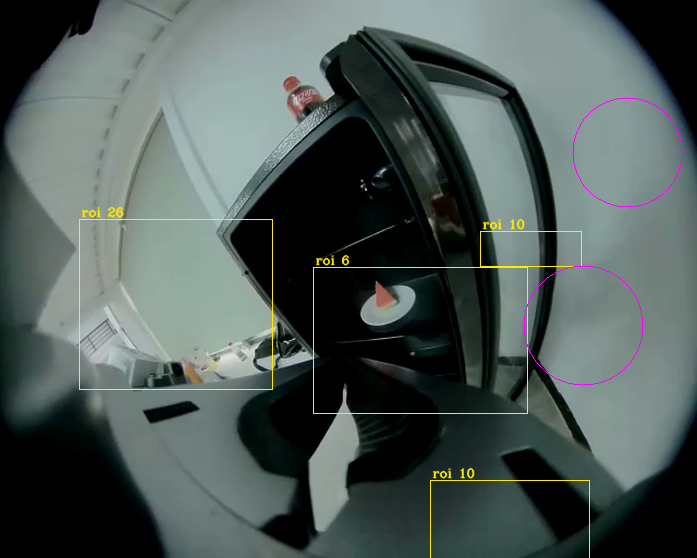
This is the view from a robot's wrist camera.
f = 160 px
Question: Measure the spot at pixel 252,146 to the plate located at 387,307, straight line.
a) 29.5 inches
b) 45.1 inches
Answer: a) 29.5 inches

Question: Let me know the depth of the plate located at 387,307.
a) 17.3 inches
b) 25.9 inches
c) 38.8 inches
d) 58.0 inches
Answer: a) 17.3 inches

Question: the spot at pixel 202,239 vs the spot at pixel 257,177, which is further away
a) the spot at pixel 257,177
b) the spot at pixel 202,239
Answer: b) the spot at pixel 202,239

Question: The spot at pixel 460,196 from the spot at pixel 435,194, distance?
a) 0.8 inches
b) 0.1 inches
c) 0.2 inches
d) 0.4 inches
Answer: a) 0.8 inches

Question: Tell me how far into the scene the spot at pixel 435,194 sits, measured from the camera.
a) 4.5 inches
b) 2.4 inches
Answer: a) 4.5 inches

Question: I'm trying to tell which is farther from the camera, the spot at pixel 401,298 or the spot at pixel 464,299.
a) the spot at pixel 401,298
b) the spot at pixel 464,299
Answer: a) the spot at pixel 401,298

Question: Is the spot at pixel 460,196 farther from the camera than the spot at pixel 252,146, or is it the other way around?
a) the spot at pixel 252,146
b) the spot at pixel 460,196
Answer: a) the spot at pixel 252,146

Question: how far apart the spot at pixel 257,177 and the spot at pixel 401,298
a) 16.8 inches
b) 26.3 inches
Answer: a) 16.8 inches

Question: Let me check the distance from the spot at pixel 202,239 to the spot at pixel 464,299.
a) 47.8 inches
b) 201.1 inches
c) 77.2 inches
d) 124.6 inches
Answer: a) 47.8 inches

